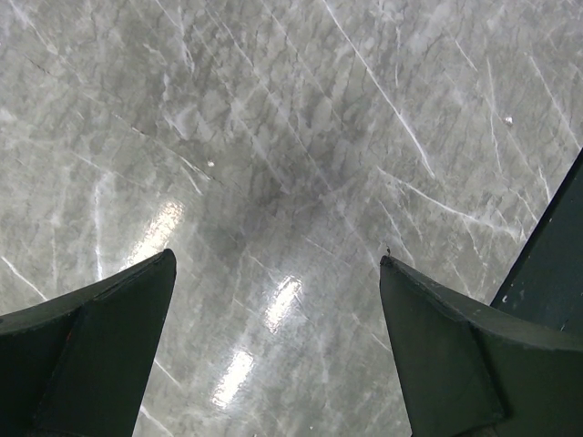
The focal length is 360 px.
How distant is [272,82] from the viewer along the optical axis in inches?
10.28

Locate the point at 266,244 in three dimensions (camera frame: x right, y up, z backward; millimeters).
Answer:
(-18, -18, -266)

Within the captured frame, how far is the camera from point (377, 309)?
0.931ft

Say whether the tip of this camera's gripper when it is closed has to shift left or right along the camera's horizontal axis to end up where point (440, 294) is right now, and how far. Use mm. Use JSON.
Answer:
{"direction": "right", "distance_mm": 49}

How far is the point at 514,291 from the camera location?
0.301 metres

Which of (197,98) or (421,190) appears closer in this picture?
(197,98)

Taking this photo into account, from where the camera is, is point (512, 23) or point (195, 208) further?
point (512, 23)

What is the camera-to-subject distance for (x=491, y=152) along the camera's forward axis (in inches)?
11.54

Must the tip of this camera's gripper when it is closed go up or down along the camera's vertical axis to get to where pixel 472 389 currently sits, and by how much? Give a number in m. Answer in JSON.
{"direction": "down", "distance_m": 0.017}

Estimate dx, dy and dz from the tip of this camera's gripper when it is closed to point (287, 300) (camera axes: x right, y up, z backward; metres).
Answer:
(0.004, -0.043, -0.122)

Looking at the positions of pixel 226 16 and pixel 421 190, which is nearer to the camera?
pixel 226 16

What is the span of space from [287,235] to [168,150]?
0.105 metres

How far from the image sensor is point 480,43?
0.287m

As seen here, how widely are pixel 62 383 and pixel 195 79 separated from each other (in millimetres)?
222

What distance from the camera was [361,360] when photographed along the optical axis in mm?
284

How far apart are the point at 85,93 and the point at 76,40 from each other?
35mm

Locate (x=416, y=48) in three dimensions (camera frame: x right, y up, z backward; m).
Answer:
(0.099, 0.135, -0.278)

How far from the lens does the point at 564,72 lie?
0.985 ft

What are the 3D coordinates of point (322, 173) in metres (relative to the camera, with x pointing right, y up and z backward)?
(0.024, 0.036, -0.271)

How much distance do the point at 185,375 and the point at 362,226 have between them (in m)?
0.174

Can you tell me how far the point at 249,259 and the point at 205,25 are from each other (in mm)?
170

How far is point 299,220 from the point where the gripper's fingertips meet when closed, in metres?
0.122

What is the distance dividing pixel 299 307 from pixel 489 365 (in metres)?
0.212

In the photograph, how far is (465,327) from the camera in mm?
79

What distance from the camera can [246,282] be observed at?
0.265 m
